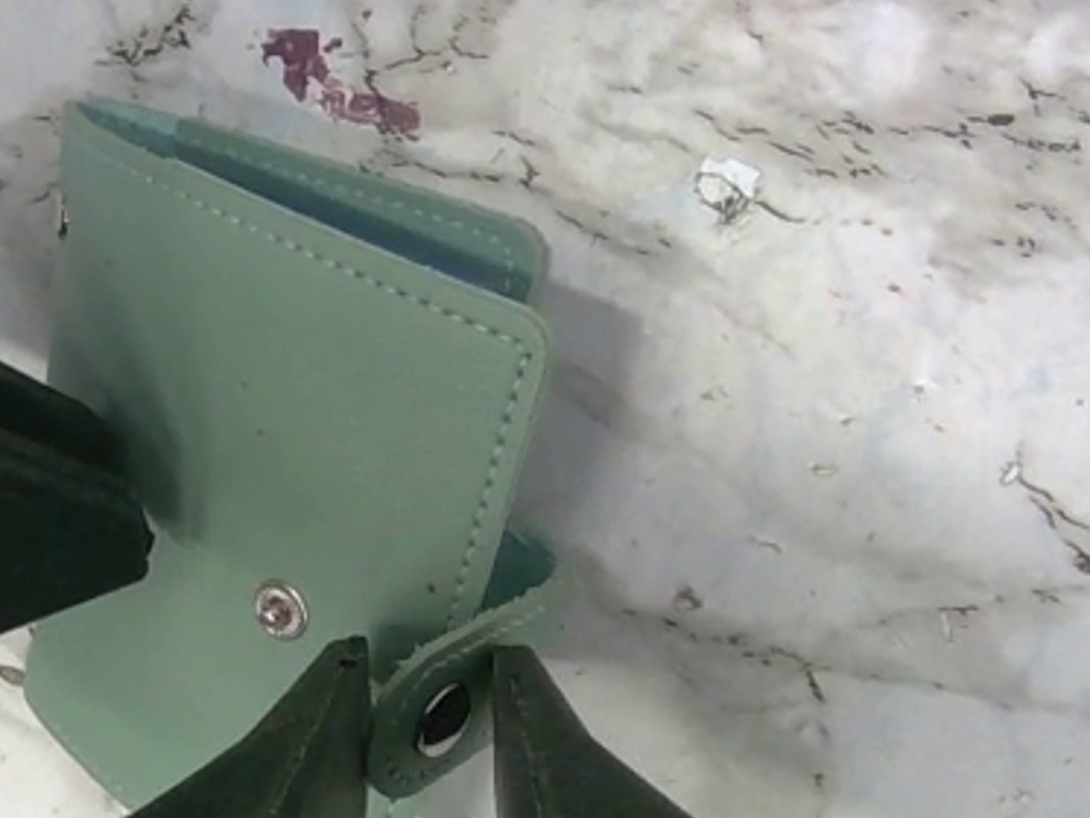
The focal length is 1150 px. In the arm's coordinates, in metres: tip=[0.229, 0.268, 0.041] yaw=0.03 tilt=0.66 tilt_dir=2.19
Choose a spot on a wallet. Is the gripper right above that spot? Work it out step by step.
Wallet: pixel (305, 337)
Spot straight below the gripper: (434, 672)
Offset right in the image ≈ -0.017 m
Offset up in the image ≈ 0.043 m
Image right, in the arm's axes = (cos(yaw), sin(yaw)) = (cos(0.03), sin(0.03)) = (1.000, 0.030)
Image up, in the arm's axes = (-sin(yaw), cos(yaw)) = (-0.030, 1.000)
Move = offset right × image right + offset up × image up = -0.017 × (1.000, 0.030) + 0.043 × (-0.030, 1.000) = (-0.018, 0.042) m
Target = tip + move = (0.229, 0.268) + (-0.018, 0.042) = (0.211, 0.310) m
Distance to move = √((-0.018)² + 0.042²) = 0.046 m
Lined up (within 0.02 m)? 0.046 ≥ 0.02, so no
